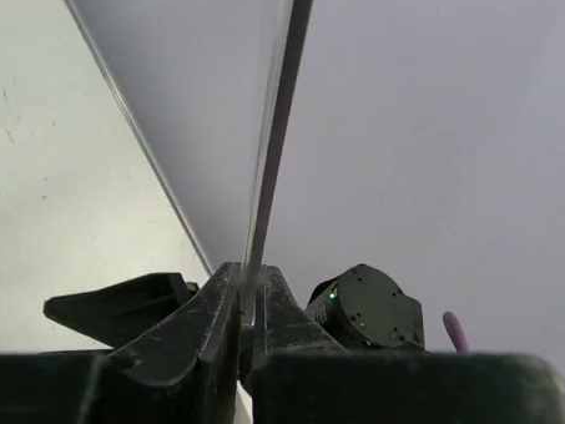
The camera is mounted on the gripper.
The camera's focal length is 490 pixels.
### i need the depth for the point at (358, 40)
607 mm.

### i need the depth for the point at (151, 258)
630 mm.

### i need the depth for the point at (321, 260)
763 mm.

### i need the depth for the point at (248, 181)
732 mm.

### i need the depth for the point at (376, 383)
33 mm.

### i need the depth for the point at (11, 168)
473 mm.

